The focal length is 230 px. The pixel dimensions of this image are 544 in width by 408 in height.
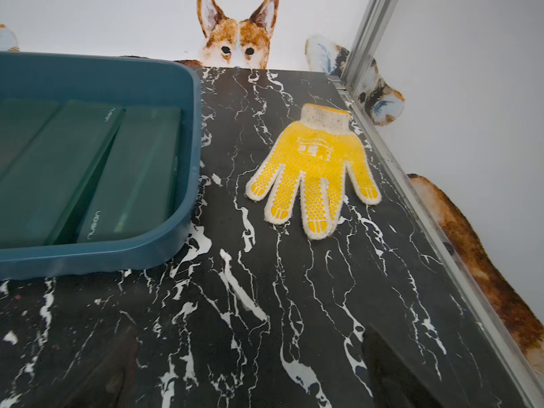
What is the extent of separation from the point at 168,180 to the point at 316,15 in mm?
424

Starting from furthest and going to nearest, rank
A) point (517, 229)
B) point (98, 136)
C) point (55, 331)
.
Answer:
point (517, 229) > point (98, 136) > point (55, 331)

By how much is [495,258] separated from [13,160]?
529 millimetres

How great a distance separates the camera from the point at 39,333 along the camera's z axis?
0.516 ft

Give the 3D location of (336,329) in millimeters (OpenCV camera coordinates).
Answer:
(54, 101, 202)

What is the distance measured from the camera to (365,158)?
1.081 ft

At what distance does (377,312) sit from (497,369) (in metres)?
0.099

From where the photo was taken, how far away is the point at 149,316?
179 mm

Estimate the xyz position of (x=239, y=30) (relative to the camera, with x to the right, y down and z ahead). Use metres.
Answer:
(-0.063, -0.308, 0.434)

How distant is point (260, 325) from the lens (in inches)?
7.53

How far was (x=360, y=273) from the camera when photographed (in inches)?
9.30

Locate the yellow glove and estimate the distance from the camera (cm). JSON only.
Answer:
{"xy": [313, 169], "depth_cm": 30.2}

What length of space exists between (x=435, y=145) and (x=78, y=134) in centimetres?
48.1

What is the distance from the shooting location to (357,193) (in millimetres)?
291

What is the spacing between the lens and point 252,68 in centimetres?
45.3

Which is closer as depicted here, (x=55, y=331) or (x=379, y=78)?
(x=55, y=331)

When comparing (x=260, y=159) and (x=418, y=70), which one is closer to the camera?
(x=260, y=159)

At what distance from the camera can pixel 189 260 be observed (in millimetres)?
212
